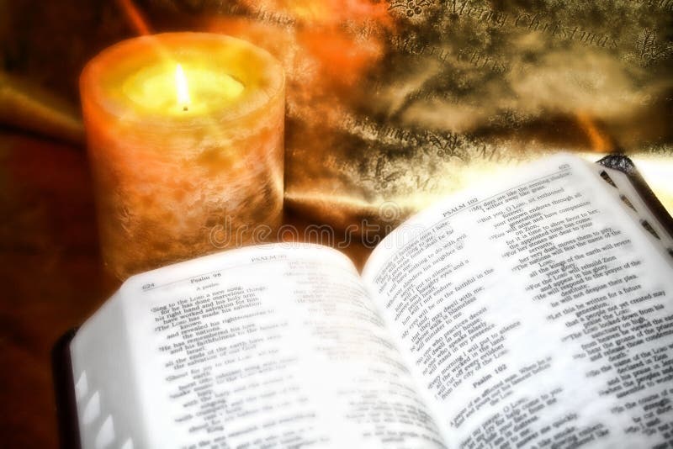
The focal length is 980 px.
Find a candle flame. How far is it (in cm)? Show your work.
Location: (182, 88)
Endpoints: (178, 64), (185, 110)
Size in pixels = sqrt((185 - 178)^2 + (110 - 64)^2) = 47 px
True size: about 1.7 cm
Depth = focal length * true size / size in pixels = 980 * 1.7 / 47 = 35.4 cm
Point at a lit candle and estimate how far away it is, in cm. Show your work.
Location: (182, 145)
Endpoints: (162, 263), (201, 33)
Size in pixels = sqrt((201 - 162)^2 + (263 - 33)^2) = 233 px
True size: about 8.6 cm
Depth = focal length * true size / size in pixels = 980 * 8.6 / 233 = 36.2 cm
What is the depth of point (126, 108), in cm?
34.4
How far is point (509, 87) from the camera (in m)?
0.388
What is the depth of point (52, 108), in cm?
44.8
